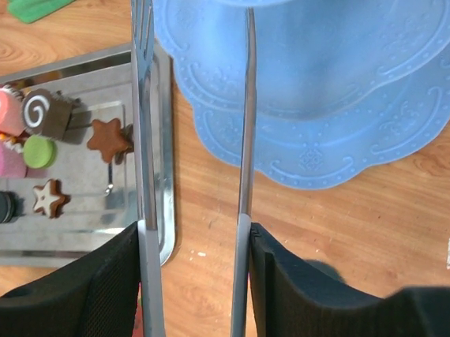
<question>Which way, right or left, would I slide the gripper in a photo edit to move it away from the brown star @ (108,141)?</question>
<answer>Right.</answer>
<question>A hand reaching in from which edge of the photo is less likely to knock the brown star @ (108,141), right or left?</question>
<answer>Right.</answer>
